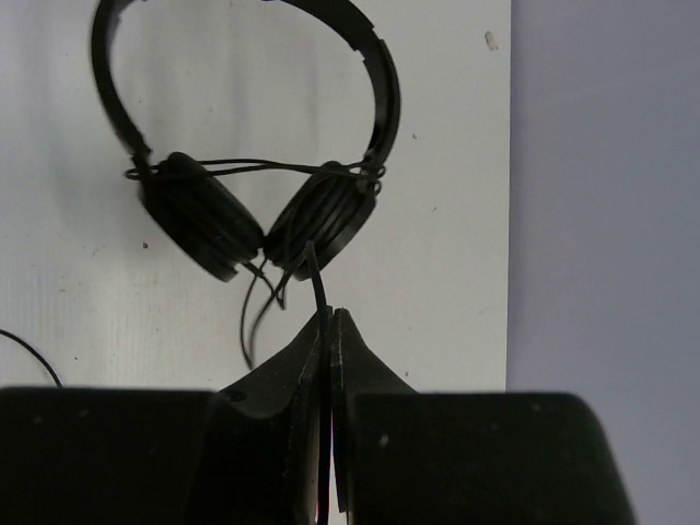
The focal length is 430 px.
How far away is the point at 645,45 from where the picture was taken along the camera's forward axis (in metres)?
0.505

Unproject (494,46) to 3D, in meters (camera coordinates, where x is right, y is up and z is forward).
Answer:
(0.206, 0.317, 0.605)

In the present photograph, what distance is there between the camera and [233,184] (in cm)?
37.4

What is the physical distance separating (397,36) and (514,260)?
360 mm

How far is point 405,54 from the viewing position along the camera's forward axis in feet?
1.626

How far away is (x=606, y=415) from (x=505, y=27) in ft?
1.832

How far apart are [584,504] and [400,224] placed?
0.480 m

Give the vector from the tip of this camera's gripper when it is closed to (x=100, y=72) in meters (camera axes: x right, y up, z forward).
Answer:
(-0.109, 0.107, 0.046)

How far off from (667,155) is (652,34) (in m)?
0.146

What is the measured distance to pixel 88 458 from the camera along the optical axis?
30 mm

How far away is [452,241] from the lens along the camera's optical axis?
1.842ft

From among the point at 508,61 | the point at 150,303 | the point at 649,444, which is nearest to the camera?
the point at 150,303

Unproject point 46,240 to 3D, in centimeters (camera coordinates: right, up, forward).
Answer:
(-20.9, 2.0, 29.2)

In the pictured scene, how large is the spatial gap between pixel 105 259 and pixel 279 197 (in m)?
0.156

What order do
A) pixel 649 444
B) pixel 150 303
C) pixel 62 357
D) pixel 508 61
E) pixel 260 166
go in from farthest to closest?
pixel 508 61
pixel 649 444
pixel 260 166
pixel 150 303
pixel 62 357

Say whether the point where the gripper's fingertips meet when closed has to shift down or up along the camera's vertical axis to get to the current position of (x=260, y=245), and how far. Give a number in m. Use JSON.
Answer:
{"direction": "up", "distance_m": 0.029}

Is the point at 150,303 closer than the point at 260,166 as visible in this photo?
Yes

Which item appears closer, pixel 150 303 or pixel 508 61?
pixel 150 303

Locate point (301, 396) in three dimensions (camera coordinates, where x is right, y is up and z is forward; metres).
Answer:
(-0.009, -0.022, 0.075)

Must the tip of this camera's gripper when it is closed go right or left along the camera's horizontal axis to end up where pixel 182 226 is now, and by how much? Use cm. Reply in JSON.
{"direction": "left", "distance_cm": 7.6}

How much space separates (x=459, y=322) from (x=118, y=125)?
479 millimetres

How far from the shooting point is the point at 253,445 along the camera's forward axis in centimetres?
4.6

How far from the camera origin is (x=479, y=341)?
0.609m

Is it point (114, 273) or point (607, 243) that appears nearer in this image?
point (114, 273)

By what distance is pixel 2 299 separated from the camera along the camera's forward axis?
279 mm

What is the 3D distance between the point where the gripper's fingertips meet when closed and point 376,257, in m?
0.335

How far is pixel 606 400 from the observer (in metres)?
0.553
